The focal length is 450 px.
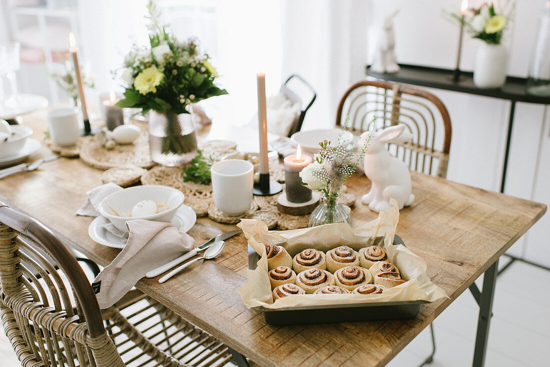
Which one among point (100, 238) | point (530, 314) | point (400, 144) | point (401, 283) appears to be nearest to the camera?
point (401, 283)

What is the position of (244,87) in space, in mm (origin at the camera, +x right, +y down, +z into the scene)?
(-209, -654, 3080)

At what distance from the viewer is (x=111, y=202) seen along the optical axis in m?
1.09

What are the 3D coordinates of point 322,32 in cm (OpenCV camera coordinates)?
(28, -89, 269)

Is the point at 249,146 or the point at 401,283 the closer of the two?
the point at 401,283

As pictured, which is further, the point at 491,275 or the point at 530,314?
the point at 530,314

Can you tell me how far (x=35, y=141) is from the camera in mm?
1676

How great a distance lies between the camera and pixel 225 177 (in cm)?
107

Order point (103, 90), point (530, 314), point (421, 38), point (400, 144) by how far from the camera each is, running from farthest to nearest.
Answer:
1. point (103, 90)
2. point (421, 38)
3. point (530, 314)
4. point (400, 144)

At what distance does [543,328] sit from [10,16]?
4.33m

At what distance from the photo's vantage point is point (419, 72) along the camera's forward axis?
2.38m

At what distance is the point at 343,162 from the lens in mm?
939

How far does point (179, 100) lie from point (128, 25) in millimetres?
2066

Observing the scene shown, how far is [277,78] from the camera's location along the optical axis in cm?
301

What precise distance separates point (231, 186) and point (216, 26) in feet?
7.57

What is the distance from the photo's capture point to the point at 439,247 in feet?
3.25

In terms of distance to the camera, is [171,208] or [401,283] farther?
[171,208]

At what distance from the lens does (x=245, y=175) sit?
3.56 feet

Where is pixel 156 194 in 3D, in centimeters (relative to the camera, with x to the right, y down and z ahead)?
(-30, 3, 115)

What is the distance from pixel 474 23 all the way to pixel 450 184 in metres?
0.98

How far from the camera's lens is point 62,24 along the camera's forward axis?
3.77 meters

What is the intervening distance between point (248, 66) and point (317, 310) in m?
2.50

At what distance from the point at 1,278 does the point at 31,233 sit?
277 mm
